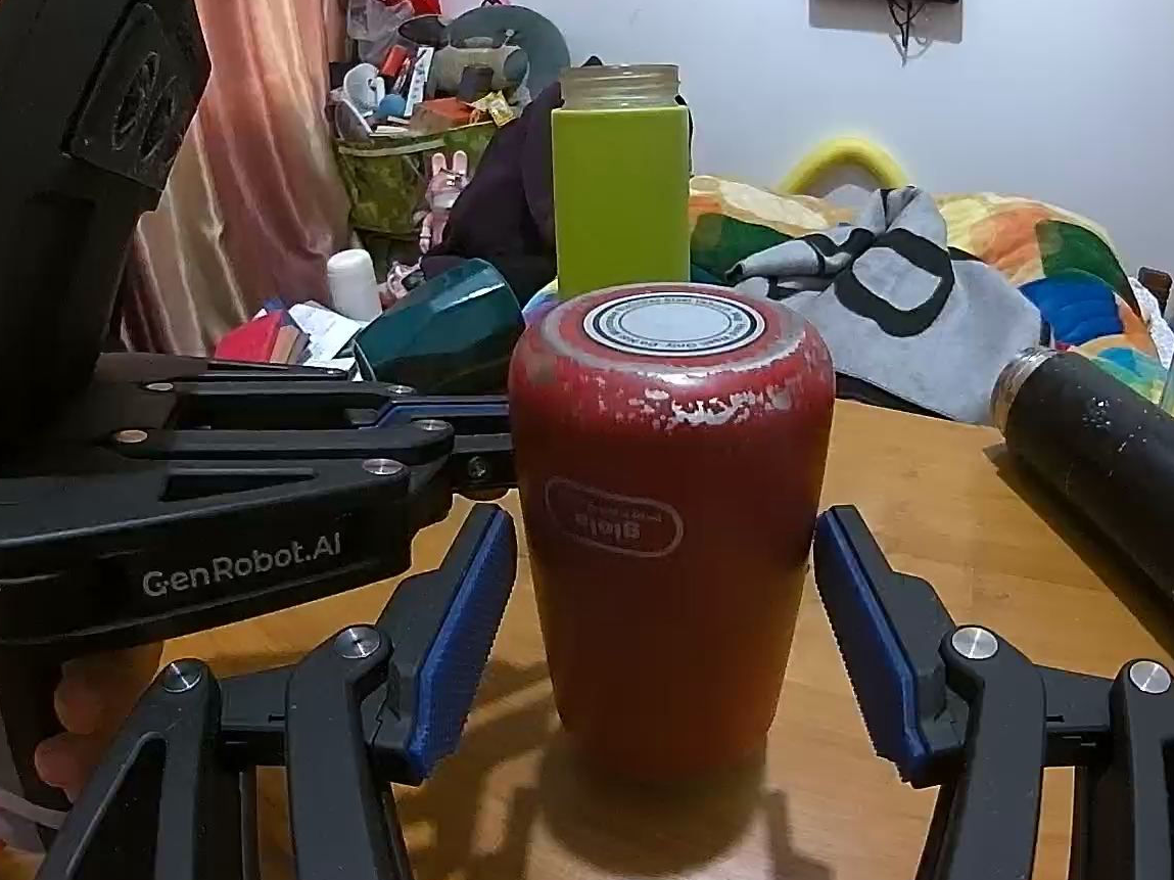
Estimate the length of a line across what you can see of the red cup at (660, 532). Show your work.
Physical span ≈ 5.2 cm
Endpoints: (526, 532), (811, 532)
Span in the image = 811 - 526 = 285 px
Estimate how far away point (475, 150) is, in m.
1.66
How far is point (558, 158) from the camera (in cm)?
26.7
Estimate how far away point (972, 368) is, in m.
0.46
